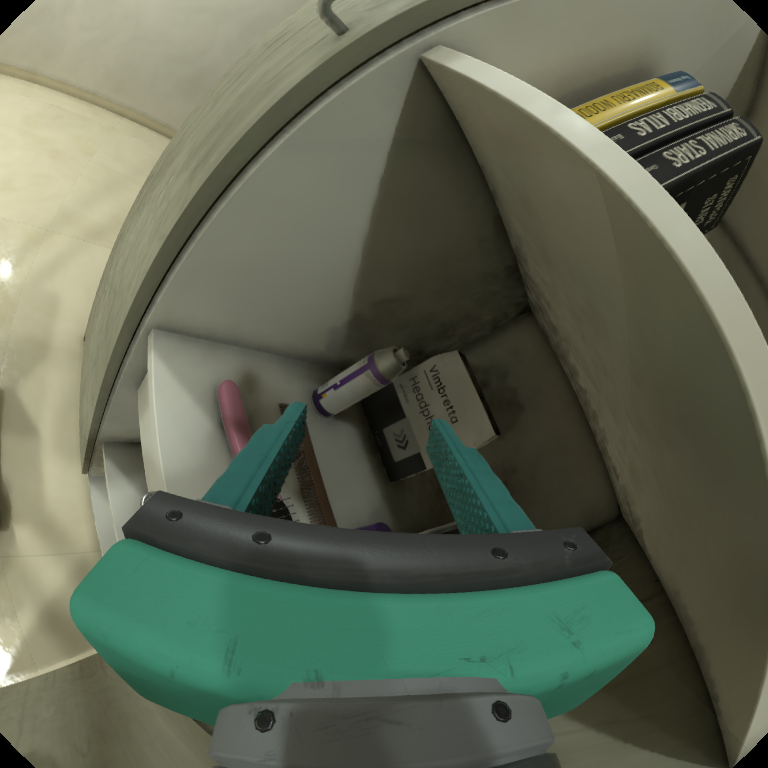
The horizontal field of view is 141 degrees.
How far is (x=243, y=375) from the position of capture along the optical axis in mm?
354

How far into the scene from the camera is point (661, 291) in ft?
0.26

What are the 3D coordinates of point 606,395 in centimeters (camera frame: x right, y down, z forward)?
(22.8, 1.2, 26.4)

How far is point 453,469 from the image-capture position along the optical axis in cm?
15.0

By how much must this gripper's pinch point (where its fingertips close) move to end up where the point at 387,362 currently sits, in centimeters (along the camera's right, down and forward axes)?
(1.5, -5.6, 17.9)

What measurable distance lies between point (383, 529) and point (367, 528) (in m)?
0.02

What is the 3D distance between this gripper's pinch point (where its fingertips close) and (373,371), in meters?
0.19

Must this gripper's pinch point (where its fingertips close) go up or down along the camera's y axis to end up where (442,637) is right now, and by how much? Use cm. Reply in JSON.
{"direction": "down", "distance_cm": 1.6}

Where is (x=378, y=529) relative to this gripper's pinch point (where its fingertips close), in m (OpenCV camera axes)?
(0.004, 0.150, 0.151)

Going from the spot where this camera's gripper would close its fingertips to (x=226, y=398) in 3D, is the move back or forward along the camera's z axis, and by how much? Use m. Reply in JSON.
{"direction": "forward", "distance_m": 0.093}

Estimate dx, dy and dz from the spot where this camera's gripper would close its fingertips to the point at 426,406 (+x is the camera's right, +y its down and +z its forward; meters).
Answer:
(0.077, 0.006, 0.277)

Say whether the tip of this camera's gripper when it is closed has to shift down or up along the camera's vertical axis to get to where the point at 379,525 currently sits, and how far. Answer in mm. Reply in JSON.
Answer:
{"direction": "down", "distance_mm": 147}

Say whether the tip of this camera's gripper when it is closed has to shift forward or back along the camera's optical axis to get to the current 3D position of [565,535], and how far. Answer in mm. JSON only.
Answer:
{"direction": "back", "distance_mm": 131}

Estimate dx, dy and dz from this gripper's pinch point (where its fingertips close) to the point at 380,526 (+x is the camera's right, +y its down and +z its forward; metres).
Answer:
(0.006, 0.149, 0.157)

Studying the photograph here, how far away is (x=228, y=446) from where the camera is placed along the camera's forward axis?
0.960ft

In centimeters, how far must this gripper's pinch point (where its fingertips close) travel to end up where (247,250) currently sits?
18.6

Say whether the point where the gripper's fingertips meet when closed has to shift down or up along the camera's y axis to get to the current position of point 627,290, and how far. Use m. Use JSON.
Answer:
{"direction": "up", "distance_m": 0.073}

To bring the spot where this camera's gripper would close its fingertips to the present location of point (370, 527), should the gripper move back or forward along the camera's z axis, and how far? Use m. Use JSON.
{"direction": "forward", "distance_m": 0.153}
